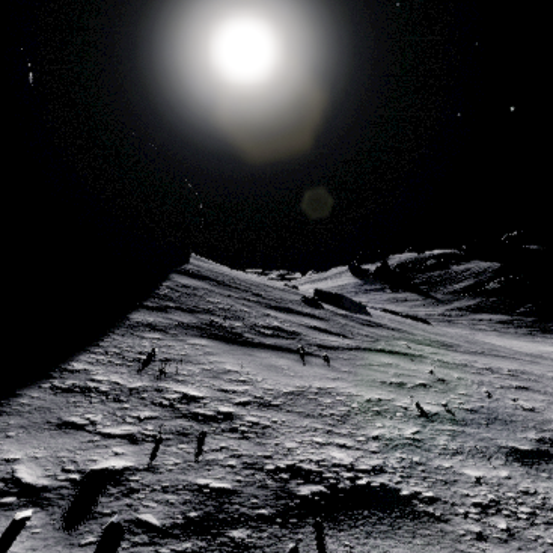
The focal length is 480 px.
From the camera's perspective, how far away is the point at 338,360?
180 inches

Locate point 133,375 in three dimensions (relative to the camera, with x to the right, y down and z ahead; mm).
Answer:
(-856, 613, 3151)

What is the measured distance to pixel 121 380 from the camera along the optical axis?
302 cm

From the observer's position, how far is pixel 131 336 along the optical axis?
440cm

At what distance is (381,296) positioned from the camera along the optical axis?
48.8 meters

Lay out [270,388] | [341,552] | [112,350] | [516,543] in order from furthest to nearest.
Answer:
[112,350]
[270,388]
[516,543]
[341,552]

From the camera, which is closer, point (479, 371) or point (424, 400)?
point (424, 400)

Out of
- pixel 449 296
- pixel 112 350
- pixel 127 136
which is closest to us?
pixel 112 350

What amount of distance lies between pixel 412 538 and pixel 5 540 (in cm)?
115

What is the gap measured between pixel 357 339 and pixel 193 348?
2.95 meters

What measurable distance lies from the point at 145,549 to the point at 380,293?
169ft

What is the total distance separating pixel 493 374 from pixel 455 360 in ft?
2.37

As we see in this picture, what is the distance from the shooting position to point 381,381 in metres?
3.90

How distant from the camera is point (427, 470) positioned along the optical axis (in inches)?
84.7

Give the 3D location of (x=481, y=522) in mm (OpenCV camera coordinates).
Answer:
(747, 893, 1722)

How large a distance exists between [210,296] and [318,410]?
4330 mm

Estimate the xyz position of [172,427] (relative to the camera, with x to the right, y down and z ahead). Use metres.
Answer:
(-0.46, 0.69, 2.35)

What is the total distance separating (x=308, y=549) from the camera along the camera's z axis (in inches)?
57.4

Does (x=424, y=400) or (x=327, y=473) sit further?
(x=424, y=400)

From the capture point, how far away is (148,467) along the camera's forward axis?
6.21ft

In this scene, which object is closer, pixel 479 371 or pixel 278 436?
pixel 278 436

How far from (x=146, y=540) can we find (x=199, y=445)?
2.39 ft

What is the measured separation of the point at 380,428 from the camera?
8.83ft
